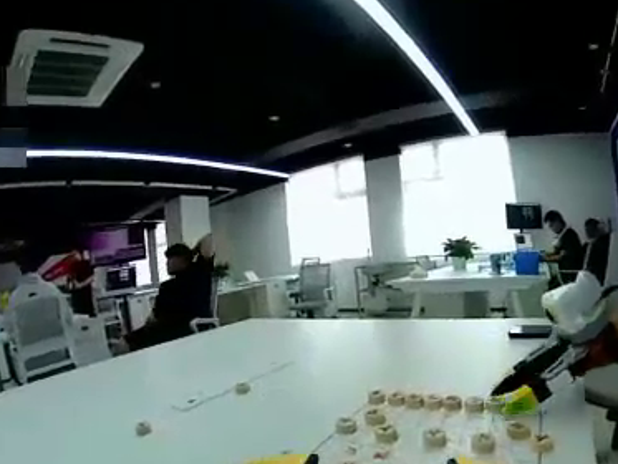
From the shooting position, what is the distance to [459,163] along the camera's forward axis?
4.63 meters

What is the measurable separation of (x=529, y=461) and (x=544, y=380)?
117 millimetres

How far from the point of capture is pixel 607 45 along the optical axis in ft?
6.77

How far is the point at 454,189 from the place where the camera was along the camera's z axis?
4.65m

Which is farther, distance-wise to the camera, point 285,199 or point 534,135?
point 285,199

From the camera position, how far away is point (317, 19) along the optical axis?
248.3 cm

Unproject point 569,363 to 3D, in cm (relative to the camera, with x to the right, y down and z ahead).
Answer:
(30.0, 14.3, 30.3)

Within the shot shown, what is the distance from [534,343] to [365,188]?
16.714 feet

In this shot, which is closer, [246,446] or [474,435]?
[474,435]

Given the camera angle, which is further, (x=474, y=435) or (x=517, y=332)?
(x=517, y=332)

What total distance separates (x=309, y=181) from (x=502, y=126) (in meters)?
3.38

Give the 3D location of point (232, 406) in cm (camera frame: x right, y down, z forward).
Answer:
(-13.1, 27.0, 50.3)

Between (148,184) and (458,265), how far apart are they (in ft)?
16.56

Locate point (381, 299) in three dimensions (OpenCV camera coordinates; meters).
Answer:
(0.992, 0.912, 4.645)

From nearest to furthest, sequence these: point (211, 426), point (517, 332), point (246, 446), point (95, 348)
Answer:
point (246, 446) → point (211, 426) → point (517, 332) → point (95, 348)

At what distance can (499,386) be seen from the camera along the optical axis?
385mm

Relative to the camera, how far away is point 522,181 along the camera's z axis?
4119 mm

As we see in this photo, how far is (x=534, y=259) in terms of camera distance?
6.709 ft

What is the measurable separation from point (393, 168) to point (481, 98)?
1887mm

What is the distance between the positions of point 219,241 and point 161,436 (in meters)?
7.03

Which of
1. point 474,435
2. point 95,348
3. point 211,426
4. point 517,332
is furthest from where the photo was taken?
point 95,348

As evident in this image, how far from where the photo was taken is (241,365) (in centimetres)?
73.5

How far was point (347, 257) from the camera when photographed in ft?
18.61
